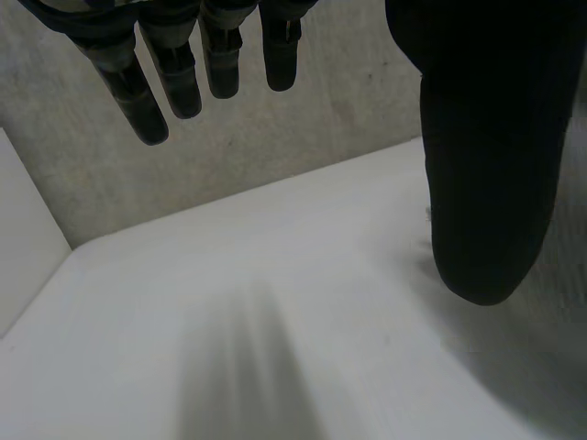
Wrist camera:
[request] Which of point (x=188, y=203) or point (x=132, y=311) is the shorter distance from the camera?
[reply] point (x=132, y=311)
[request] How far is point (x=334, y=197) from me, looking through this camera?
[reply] approx. 59.1 cm
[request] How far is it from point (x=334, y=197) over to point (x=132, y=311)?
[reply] approx. 34.0 cm
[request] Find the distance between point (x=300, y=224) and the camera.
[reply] approx. 52.4 cm
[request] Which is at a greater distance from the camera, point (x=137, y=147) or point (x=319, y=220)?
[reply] point (x=137, y=147)
